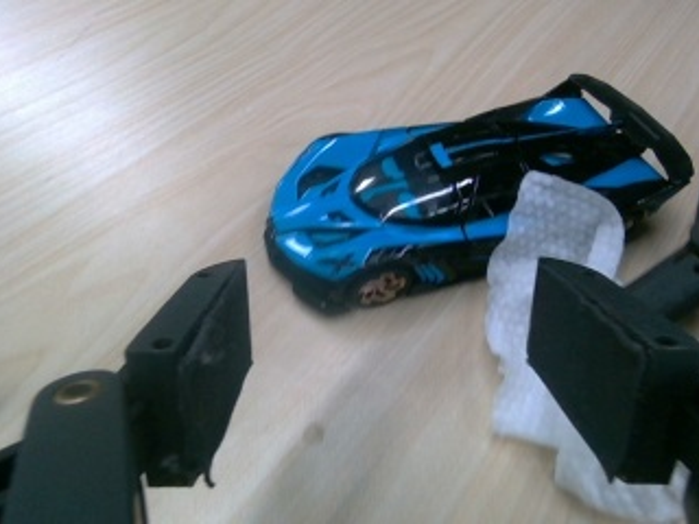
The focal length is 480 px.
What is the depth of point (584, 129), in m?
0.18
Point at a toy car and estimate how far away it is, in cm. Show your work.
Position in the image: (394, 197)
Opposite edges: (268, 244), (667, 131)
Span in the image = sqrt((667 - 268)^2 + (244 - 131)^2) = 415 px
True span: about 15.2 cm
Depth = focal length * true span / span in the image = 480 * 15.2 / 415 = 17.6 cm
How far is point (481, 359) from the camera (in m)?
0.15
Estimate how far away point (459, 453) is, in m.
0.14
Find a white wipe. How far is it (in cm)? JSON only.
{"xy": [564, 221], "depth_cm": 15.5}
